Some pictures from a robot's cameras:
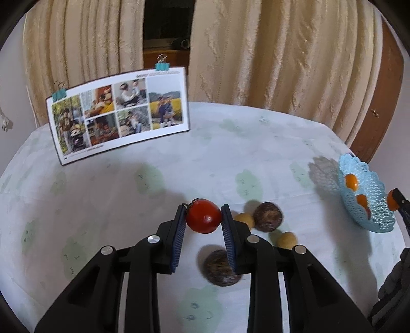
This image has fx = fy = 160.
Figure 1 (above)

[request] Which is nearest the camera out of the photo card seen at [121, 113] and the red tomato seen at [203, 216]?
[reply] red tomato
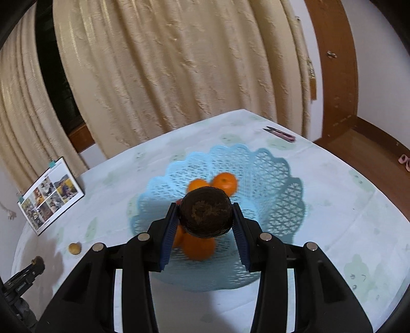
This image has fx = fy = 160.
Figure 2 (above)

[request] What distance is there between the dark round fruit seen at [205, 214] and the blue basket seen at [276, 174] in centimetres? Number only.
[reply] 13.4
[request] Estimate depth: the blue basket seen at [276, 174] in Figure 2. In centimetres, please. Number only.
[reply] 19.4
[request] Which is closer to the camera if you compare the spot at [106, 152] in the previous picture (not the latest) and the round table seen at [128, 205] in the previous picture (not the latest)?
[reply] round table seen at [128, 205] in the previous picture (not the latest)
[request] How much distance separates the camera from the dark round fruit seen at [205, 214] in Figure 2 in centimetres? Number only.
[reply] 10.5
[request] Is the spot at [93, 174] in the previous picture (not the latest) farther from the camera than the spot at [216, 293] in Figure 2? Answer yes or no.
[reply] Yes
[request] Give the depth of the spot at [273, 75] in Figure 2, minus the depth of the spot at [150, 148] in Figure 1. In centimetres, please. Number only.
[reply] 39.6
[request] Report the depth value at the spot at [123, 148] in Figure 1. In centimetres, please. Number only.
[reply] 27.6
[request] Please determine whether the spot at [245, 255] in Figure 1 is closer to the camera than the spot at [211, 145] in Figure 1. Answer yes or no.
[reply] Yes
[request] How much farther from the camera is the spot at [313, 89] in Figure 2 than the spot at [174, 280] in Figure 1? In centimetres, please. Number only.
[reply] 72.1
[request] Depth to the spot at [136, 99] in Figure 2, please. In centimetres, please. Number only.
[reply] 61.9
